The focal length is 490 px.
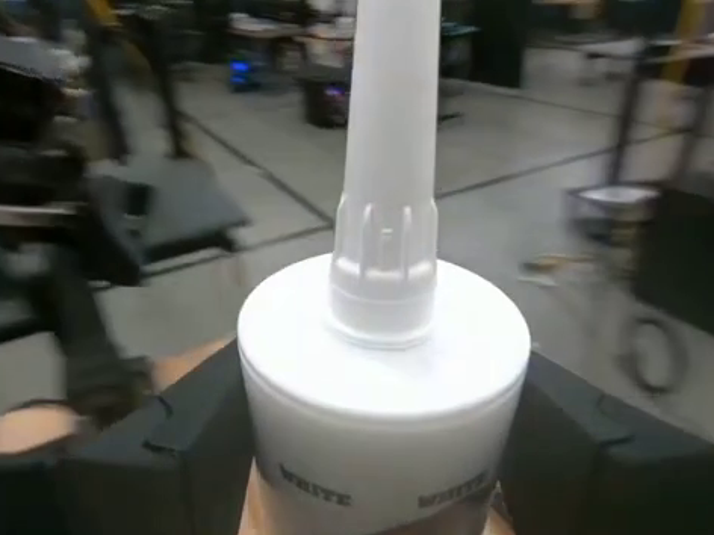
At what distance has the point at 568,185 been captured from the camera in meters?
3.543

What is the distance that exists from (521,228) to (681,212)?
1.009 meters

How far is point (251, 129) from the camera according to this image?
203.44 inches

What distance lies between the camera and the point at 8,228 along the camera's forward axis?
0.248 m

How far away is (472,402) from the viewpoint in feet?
0.235

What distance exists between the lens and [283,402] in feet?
0.236

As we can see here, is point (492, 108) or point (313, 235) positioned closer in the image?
point (313, 235)

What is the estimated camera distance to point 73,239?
27.4 centimetres

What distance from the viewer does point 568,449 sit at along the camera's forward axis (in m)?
0.071

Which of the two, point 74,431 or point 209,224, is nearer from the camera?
point 74,431

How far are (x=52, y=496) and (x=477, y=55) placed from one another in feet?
20.360

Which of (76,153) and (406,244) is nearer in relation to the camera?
(406,244)

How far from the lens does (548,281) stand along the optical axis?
2.516 meters

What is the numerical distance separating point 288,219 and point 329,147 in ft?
5.095

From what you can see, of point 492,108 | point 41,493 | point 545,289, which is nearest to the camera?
point 41,493

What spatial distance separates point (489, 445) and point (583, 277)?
2.708 metres

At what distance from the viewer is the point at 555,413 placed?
0.073m

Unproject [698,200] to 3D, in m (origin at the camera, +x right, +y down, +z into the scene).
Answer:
(1.312, -0.260, 1.995)

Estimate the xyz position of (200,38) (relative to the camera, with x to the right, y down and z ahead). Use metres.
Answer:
(-2.079, -3.035, 6.330)

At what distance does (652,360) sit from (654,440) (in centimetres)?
221.5

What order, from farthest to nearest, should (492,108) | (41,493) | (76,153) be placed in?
(492,108) → (76,153) → (41,493)

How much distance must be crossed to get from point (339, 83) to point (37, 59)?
5.068 meters

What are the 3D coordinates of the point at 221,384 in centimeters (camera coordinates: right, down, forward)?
(-2.2, 1.9, 7.6)
